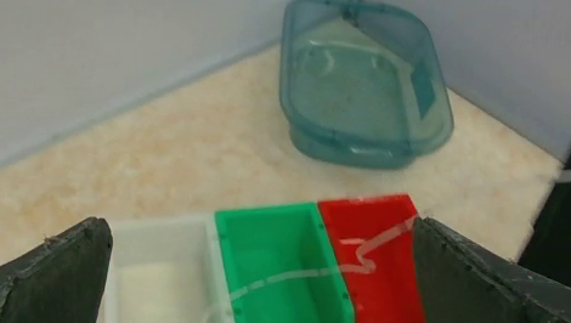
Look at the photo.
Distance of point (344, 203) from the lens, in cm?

approx. 62.8 cm

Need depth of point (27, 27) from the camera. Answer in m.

approx. 0.616 m

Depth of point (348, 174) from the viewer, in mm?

approx. 766 mm

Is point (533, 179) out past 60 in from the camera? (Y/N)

N

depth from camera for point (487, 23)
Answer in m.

approx. 0.925 m

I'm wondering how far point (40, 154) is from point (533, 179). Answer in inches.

approx. 28.6 in

